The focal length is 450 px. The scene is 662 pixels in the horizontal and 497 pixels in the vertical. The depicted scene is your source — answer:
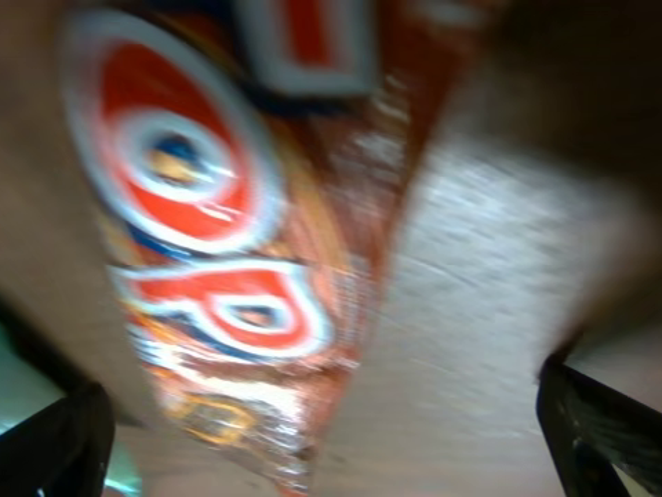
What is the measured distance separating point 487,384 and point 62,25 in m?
0.105

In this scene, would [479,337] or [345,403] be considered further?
[345,403]

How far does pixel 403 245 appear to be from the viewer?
0.256 ft

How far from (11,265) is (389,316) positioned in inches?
3.62

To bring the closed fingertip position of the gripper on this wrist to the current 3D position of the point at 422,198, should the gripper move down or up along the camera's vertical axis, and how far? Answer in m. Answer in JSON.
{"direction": "up", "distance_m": 0.042}

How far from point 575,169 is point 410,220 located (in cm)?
2.5

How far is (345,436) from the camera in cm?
13.7

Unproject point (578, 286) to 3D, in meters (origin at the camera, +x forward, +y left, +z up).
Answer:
(0.077, -0.042, -0.006)

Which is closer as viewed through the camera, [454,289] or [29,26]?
[29,26]

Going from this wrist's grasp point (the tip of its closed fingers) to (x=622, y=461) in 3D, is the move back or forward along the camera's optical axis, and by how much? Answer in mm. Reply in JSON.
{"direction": "back", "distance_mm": 22}

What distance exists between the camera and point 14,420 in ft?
0.399

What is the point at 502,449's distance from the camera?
0.401ft

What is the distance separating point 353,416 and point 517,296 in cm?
6.4

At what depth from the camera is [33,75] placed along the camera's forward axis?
6.8 centimetres

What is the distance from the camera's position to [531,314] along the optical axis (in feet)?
0.275

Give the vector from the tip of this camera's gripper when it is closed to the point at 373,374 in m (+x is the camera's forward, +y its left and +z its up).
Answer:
(0.014, -0.014, 0.004)

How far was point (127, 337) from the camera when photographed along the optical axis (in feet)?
0.393

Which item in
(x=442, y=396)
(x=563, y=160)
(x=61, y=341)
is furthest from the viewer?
(x=61, y=341)

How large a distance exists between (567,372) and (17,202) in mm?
116

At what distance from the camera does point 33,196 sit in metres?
0.087

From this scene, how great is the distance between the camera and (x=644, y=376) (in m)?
0.090

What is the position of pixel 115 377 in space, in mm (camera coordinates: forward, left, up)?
(140, 69, -41)

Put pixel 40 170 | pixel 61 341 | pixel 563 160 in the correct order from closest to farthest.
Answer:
pixel 563 160 → pixel 40 170 → pixel 61 341

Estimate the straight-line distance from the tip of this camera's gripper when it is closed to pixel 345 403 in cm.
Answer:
2.9

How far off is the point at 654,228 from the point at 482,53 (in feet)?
0.124

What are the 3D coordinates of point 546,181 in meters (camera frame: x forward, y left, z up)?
(0.065, -0.031, 0.010)
